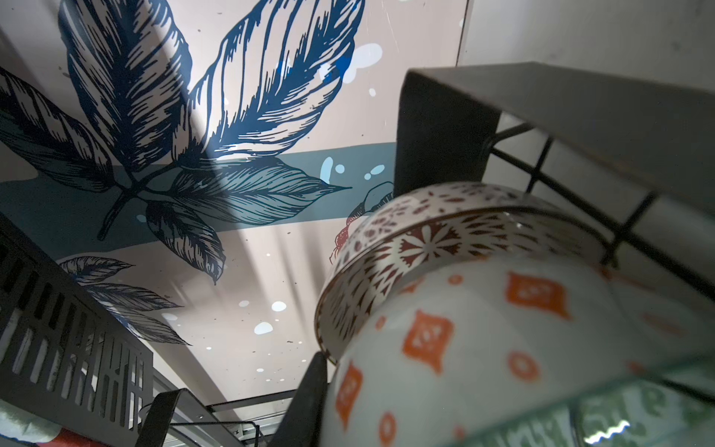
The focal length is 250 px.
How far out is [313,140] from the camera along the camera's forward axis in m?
0.250

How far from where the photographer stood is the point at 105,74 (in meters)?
0.196

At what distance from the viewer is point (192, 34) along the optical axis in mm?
190

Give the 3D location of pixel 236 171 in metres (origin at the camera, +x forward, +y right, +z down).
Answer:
(0.258, -0.123, -0.047)

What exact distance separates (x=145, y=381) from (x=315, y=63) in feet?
1.250

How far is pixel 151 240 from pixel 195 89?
18.0 cm

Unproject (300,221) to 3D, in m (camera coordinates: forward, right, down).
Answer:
(0.306, -0.068, 0.002)

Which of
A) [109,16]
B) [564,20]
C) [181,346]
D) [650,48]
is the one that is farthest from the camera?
[181,346]

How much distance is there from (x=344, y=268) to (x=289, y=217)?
0.232 meters

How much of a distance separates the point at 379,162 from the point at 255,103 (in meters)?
0.130

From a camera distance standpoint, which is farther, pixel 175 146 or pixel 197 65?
pixel 175 146

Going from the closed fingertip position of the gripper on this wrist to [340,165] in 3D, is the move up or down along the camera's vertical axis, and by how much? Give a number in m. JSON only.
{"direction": "up", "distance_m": 0.105}

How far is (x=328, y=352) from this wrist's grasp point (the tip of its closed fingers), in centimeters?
2.2

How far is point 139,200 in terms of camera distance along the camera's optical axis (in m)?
0.260

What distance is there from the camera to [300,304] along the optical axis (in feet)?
1.314

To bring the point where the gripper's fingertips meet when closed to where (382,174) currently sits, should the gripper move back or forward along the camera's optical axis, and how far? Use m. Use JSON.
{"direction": "forward", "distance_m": 0.185}

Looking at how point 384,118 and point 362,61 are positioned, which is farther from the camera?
point 384,118

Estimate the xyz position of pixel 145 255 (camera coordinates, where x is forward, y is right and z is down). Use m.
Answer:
(0.302, -0.254, 0.040)

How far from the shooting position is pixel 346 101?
0.231 metres

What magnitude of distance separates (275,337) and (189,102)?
1.208ft

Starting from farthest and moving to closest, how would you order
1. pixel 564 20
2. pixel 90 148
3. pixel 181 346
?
1. pixel 181 346
2. pixel 90 148
3. pixel 564 20

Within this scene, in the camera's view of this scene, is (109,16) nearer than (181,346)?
Yes

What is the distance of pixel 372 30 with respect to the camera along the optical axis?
0.662 ft

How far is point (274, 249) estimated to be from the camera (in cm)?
32.6

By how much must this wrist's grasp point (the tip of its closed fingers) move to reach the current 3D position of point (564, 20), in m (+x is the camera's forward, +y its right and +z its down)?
(0.011, 0.089, -0.129)

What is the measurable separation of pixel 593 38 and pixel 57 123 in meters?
0.359

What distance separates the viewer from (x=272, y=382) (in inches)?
20.97
